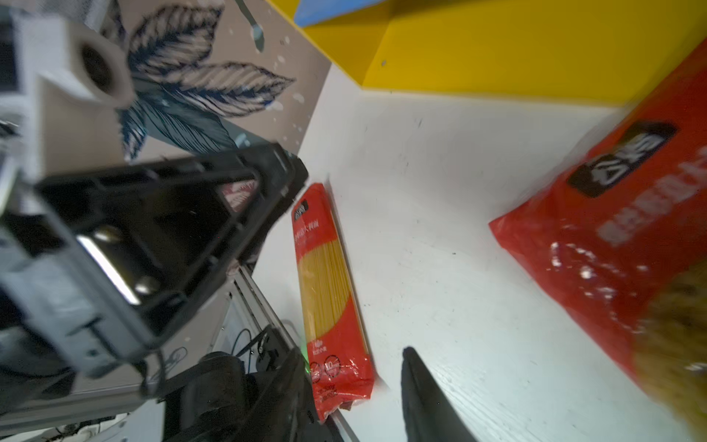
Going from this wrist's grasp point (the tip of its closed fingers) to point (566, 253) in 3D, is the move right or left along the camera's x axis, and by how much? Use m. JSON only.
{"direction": "right", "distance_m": 0.139}

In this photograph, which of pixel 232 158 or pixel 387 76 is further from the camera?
pixel 387 76

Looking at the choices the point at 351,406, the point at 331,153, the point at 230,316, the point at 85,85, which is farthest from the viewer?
the point at 230,316

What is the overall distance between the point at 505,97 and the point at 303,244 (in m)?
0.296

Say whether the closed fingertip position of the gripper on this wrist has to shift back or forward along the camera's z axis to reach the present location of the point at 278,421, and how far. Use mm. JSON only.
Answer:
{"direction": "back", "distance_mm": 29}

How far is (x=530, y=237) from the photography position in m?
0.176

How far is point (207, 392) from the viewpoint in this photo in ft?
0.849

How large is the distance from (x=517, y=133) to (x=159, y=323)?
0.288 m

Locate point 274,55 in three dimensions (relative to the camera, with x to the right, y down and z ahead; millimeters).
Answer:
(-158, -311, 511)

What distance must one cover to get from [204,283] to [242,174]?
4.2cm

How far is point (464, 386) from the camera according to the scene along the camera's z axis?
0.211 meters

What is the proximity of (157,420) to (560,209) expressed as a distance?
15.57 inches

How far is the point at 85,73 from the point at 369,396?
30.8 centimetres

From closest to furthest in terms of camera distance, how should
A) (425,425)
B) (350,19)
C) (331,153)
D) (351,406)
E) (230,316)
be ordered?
1. (425,425)
2. (351,406)
3. (350,19)
4. (331,153)
5. (230,316)

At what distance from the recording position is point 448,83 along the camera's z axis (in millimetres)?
291

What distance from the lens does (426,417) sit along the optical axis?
0.063 metres

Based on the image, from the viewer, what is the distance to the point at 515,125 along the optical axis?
0.773 feet

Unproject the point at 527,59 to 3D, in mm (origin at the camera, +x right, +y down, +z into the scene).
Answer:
(166, -139, 233)

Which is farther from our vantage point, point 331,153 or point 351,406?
point 331,153

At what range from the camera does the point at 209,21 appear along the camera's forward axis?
43.5 centimetres

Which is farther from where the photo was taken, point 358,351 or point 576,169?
point 358,351

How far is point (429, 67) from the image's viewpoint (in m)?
0.316

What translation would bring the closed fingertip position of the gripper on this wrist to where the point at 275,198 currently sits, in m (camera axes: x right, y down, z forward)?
(-0.030, -0.058, 0.008)

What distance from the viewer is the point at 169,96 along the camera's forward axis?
1.413 feet

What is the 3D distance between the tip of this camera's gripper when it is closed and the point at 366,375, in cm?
20.3

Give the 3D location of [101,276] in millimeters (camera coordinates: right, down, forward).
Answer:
(-83, 18, 83)

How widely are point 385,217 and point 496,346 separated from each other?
0.167 m
